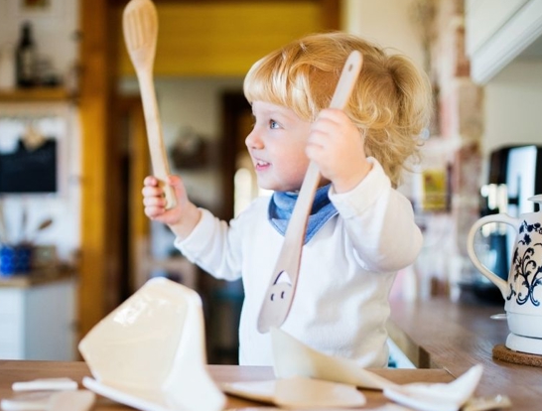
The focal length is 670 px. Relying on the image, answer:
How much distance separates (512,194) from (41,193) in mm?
2255

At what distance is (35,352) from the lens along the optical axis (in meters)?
2.64

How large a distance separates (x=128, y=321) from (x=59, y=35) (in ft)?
9.22

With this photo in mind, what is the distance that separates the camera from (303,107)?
94cm

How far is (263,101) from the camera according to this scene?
0.96m

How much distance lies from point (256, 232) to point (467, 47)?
965mm

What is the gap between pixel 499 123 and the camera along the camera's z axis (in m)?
1.72

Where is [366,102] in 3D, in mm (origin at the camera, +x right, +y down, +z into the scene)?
(135, -145, 944)

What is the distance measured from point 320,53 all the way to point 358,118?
0.38 feet

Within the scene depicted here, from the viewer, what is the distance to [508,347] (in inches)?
32.8

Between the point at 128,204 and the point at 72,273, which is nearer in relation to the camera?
the point at 72,273

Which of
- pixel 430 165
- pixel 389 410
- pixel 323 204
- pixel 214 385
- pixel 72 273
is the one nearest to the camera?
pixel 389 410

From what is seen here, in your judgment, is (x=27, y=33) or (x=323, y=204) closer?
(x=323, y=204)

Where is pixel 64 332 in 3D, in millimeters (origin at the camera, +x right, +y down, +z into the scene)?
(-897, 549, 2939)

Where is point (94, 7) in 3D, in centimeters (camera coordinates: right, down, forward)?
(-80, -89, 306)

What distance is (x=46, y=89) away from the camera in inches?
117

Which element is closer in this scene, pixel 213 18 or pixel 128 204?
pixel 213 18

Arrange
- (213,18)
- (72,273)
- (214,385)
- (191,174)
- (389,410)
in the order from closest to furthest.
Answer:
(389,410)
(214,385)
(72,273)
(213,18)
(191,174)

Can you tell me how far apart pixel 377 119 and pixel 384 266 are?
250 mm

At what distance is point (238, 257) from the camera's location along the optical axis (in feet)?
3.72

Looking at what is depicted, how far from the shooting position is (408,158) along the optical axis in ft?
3.68

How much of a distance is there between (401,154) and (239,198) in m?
8.53

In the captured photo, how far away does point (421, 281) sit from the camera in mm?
2043
